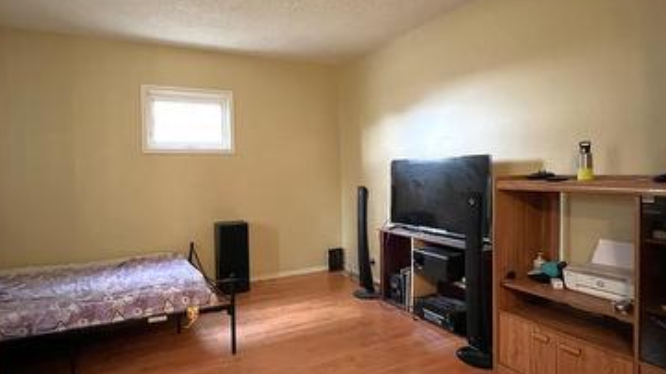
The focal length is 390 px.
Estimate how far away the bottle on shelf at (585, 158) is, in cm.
219.7
